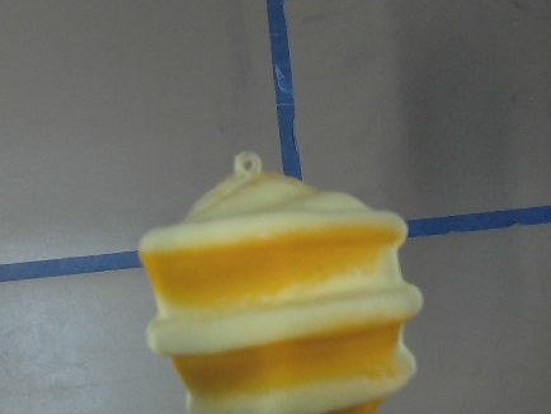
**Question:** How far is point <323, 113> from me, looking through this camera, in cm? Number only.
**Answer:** 33.3

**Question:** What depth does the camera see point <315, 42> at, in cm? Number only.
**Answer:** 32.9

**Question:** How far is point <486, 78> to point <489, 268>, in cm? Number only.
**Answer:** 10.7

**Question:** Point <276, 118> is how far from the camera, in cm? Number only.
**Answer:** 33.2

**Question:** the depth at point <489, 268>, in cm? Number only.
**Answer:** 34.6

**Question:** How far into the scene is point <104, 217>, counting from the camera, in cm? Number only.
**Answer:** 33.4

